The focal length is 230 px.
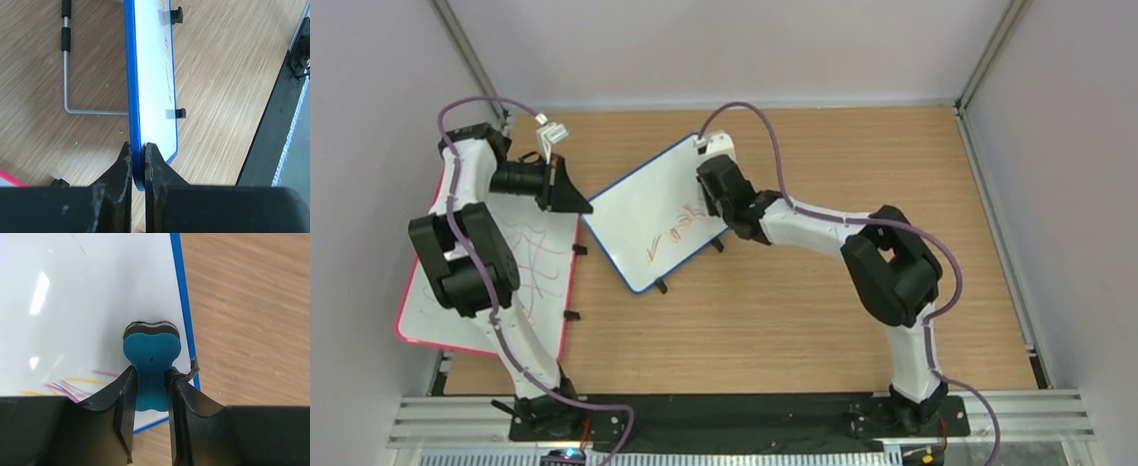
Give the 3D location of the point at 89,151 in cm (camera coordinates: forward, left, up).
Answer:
(27.9, 7.9, -4.2)

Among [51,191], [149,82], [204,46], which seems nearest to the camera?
[51,191]

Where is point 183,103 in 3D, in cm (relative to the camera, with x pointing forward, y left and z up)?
(37.9, -4.6, 2.1)

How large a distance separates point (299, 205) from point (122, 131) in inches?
11.08

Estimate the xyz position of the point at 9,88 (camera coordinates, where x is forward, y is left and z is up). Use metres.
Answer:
(0.231, 0.147, 0.028)

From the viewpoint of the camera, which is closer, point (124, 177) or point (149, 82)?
point (124, 177)

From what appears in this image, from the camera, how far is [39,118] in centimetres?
24.7

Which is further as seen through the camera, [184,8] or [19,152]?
[184,8]

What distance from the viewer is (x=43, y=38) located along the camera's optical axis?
0.832 feet

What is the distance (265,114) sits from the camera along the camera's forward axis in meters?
0.528

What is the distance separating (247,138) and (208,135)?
0.393 ft

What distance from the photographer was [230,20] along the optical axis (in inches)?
18.46

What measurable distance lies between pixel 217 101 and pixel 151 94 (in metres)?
0.289

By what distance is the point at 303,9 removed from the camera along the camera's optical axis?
0.695 m

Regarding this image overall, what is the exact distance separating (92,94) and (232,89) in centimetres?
28.8

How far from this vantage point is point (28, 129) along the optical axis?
0.786 ft

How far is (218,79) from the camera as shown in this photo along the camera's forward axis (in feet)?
1.435

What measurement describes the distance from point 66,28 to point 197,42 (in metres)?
0.225

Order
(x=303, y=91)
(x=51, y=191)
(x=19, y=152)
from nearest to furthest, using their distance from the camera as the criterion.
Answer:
(x=51, y=191) < (x=19, y=152) < (x=303, y=91)

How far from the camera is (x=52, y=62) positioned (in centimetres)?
25.8

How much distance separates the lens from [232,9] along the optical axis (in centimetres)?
47.4

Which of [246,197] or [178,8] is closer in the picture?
[246,197]

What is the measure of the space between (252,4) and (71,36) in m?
0.428
